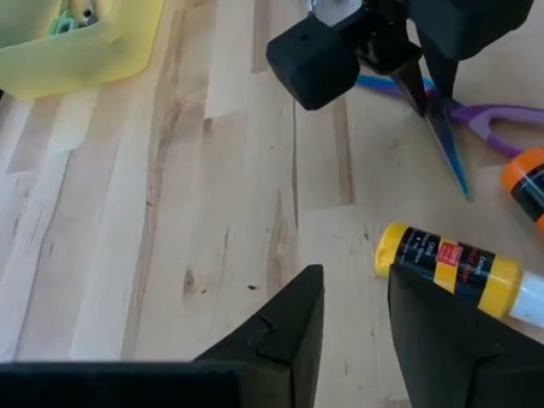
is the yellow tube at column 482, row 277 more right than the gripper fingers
yes
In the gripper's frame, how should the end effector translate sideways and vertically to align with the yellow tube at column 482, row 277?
You'd move 7.4 centimeters right and 4.8 centimeters down.
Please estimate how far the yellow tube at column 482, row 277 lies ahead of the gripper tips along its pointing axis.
8.4 centimeters or so.
